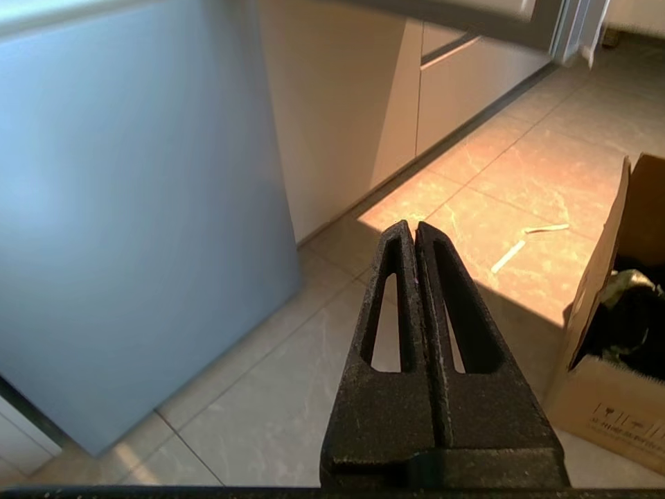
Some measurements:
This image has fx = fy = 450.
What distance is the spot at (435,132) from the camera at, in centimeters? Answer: 153.8 centimeters
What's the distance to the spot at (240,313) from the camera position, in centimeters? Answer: 107.5 centimeters
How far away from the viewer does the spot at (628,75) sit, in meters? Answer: 2.052 meters
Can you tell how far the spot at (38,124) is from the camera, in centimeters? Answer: 61.1 centimeters
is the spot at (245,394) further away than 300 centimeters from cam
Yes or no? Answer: no
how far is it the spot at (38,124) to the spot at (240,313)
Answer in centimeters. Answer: 58.1 centimeters
